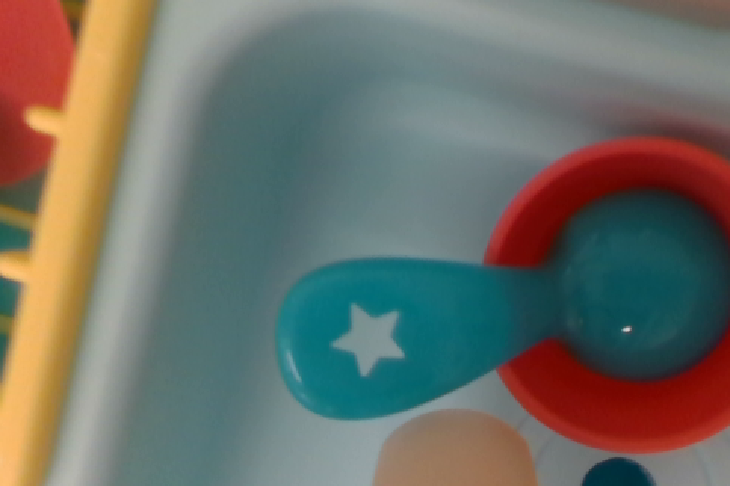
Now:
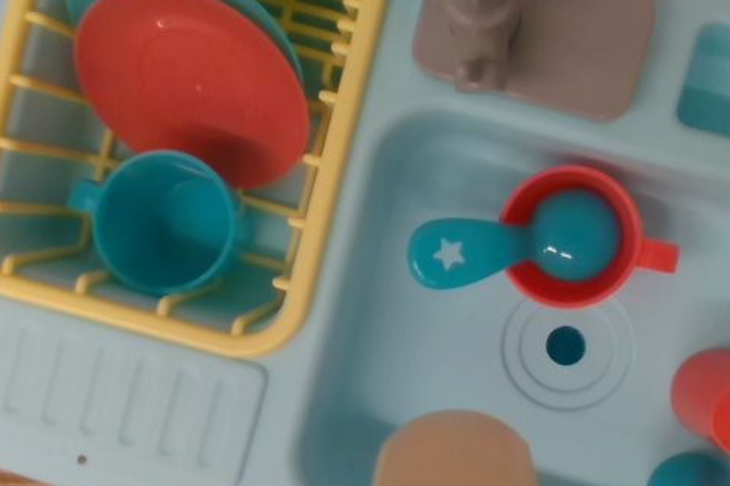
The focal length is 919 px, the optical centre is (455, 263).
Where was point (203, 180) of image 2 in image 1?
out of view
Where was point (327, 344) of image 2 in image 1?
out of view
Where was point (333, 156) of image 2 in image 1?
[91, 109]
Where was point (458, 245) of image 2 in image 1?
[391, 319]
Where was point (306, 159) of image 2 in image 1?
[31, 118]
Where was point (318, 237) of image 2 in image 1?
[61, 302]
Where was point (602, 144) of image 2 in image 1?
[727, 84]
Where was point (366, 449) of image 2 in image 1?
out of view
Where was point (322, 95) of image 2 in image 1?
out of view
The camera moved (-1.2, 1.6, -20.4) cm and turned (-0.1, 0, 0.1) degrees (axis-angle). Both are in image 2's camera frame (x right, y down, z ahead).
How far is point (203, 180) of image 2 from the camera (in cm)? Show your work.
In image 1: out of view, so can't triangulate
Estimated depth ≈ 41.1 cm
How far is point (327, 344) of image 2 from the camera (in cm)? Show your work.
In image 1: out of view, so can't triangulate
Estimated depth ≈ 37.1 cm
